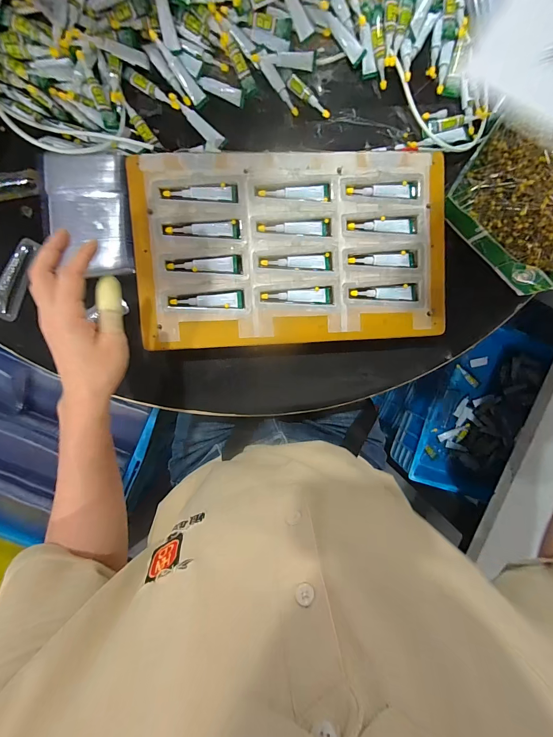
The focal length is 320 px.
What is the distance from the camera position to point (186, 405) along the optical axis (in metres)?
0.442

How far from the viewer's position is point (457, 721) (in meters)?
0.144

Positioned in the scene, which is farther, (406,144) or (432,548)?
(406,144)

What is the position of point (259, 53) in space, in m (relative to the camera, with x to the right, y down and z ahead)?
(-0.021, -0.380, 0.386)

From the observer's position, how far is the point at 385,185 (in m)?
0.395

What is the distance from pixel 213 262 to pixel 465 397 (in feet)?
2.333

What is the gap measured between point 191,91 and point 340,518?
0.502 meters

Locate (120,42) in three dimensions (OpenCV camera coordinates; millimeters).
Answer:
(-181, -378, 371)

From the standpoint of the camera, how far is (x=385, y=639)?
0.558 ft

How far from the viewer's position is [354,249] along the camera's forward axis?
1.316 ft

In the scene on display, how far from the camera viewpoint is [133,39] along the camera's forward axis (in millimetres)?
374

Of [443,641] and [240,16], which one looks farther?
[240,16]

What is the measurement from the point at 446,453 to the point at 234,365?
64.5 cm

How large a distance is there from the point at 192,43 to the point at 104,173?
0.186 m

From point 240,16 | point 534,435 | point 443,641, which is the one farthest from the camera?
point 534,435

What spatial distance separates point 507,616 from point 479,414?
692 mm

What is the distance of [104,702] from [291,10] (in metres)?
0.632

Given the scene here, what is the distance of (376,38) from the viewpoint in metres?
0.395

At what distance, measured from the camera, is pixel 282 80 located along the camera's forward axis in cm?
39.8

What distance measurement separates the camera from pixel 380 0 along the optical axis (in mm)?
384

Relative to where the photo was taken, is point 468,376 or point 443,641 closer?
point 443,641

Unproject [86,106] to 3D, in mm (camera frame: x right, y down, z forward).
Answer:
(-223, -307, 376)

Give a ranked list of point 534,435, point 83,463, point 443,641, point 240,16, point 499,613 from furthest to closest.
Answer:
point 534,435 > point 240,16 > point 83,463 > point 499,613 > point 443,641
